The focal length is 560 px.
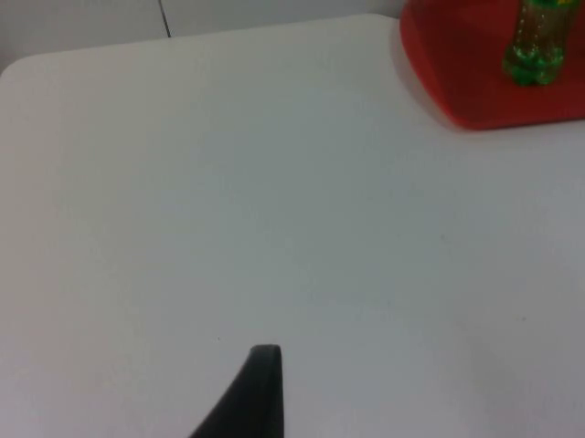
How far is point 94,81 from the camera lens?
0.687 metres

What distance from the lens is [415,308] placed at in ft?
1.488

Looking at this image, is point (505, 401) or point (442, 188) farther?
point (442, 188)

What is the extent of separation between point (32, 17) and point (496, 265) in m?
0.616

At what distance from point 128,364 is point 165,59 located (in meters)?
0.419

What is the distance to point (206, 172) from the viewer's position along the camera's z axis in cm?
57.0

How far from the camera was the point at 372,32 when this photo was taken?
2.353 feet

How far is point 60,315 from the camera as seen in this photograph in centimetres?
47.0

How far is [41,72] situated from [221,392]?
503 mm

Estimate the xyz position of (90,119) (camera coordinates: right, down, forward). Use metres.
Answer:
(-0.231, -0.123, 0.638)

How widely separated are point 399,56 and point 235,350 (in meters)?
0.425

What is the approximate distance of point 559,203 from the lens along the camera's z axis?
0.515m

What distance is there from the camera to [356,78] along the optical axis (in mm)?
657

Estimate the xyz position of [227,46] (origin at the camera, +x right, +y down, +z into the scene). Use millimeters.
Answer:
(-88, -234, 718)

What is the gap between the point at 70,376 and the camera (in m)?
0.434

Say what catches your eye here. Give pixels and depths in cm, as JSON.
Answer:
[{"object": "bare white desk", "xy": [274, 200], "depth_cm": 54.0}]

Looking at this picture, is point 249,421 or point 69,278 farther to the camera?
point 69,278
